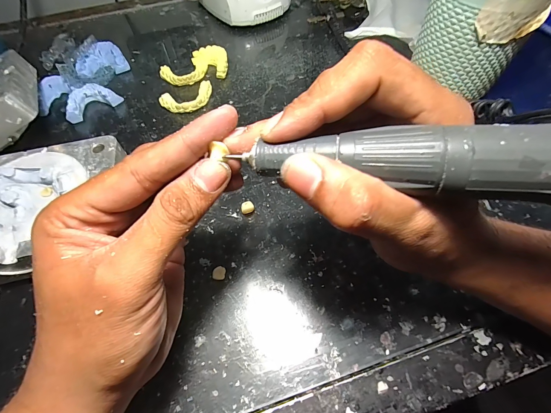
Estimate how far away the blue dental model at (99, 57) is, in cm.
37.2
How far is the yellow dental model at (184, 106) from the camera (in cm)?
33.2
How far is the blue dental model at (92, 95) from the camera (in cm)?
33.5
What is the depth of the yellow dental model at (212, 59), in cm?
36.2
